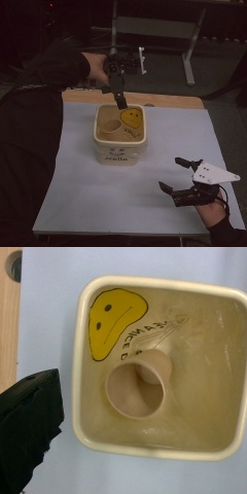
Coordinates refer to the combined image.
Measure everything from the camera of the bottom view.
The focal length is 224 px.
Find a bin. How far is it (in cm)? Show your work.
Position in the image: (166, 452)
Edges: (153, 457), (171, 280)
Size in pixels = √((171 − 153)² + (457 − 280)²) = 178 px
Real size ≈ 15.5 cm
Depth = focal length × real size ÷ size in pixels = 224 × 15.5 ÷ 178 = 19.5 cm
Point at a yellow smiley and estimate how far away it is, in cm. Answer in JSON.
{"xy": [113, 319], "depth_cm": 23.8}
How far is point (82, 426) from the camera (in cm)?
20.1
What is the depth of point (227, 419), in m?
0.213
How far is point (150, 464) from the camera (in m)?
0.352
